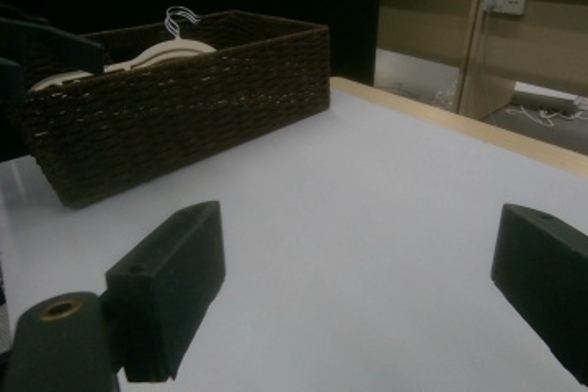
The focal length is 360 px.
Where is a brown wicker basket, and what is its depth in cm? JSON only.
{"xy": [118, 126], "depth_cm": 36.3}
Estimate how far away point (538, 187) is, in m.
0.373
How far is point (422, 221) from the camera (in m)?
0.335
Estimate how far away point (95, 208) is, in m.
0.372
